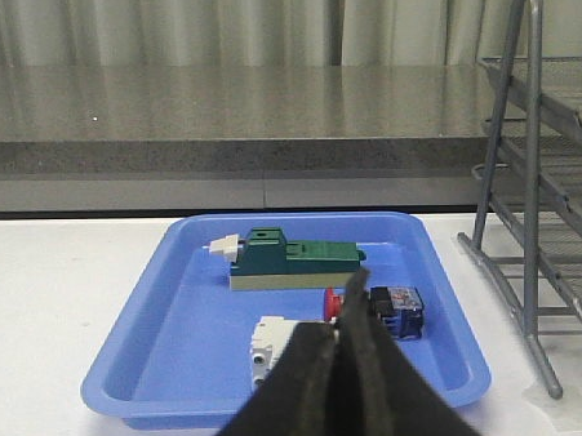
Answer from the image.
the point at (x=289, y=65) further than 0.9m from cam Yes
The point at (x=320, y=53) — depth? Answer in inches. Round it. 50
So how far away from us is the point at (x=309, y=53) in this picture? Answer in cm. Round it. 128
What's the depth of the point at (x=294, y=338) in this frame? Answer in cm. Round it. 11
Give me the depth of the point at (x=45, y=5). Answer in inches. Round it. 51
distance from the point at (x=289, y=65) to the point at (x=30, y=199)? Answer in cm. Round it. 67
